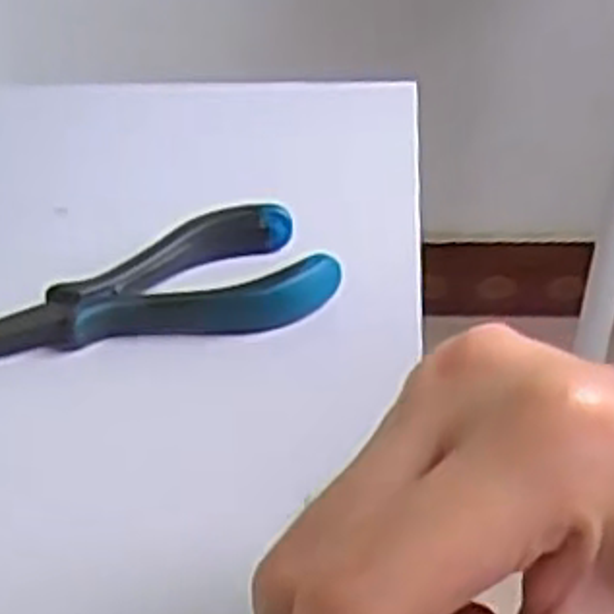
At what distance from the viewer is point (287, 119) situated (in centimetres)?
53.7

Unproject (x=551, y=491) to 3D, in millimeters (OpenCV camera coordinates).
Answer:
(35, 27, 165)

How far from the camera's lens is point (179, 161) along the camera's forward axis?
565mm

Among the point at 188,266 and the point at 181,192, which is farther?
the point at 181,192

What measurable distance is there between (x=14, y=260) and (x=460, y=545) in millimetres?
499

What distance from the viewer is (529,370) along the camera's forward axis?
176 millimetres

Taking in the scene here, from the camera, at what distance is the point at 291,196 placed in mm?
597

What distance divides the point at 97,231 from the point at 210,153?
8.9cm

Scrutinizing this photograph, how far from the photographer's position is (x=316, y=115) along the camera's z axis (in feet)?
1.763

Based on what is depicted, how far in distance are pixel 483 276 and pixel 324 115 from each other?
51.99 inches

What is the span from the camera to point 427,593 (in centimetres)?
16.2

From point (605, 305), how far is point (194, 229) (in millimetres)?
1254

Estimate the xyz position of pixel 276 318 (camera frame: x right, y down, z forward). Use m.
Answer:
(-0.010, 0.004, 0.355)

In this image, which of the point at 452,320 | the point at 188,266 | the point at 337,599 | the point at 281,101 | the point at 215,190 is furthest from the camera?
the point at 452,320

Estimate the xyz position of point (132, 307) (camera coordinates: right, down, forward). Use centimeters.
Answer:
(-5.4, 0.0, 34.7)

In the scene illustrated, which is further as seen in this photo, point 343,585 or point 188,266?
point 188,266

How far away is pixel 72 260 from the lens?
625mm

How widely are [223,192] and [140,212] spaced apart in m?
0.046

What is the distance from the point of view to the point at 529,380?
0.570 ft

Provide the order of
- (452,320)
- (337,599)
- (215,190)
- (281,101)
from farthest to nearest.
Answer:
1. (452,320)
2. (215,190)
3. (281,101)
4. (337,599)

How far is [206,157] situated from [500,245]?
1.283 m

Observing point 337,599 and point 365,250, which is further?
point 365,250

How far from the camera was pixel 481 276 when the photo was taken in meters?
1.829
